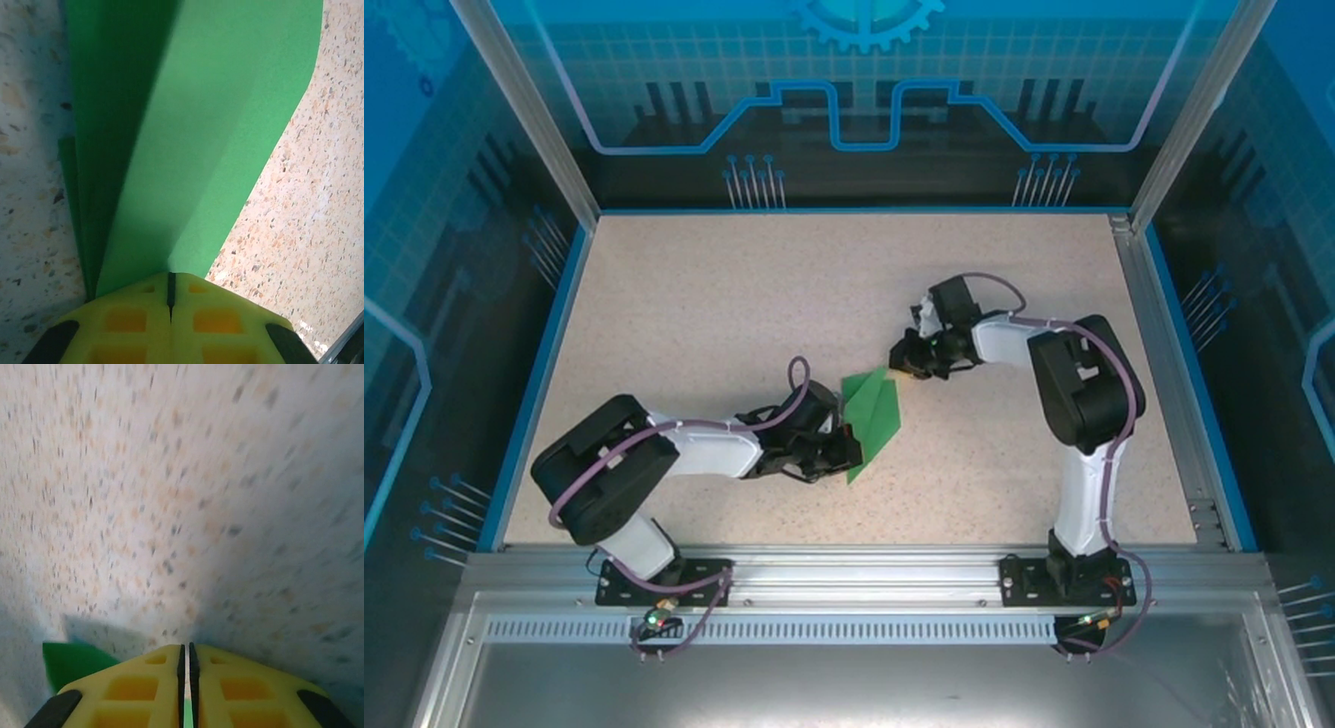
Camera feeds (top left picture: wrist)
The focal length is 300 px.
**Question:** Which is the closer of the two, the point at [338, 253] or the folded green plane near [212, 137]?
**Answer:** The folded green plane near [212, 137], it seems.

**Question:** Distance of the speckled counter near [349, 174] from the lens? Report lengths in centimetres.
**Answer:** About 17.9 centimetres.

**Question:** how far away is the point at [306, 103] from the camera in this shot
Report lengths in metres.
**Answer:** It's about 0.124 metres away.

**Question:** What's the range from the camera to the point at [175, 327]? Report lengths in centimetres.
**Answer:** The point at [175, 327] sits about 6.0 centimetres away.

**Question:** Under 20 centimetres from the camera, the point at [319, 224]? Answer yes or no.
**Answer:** yes

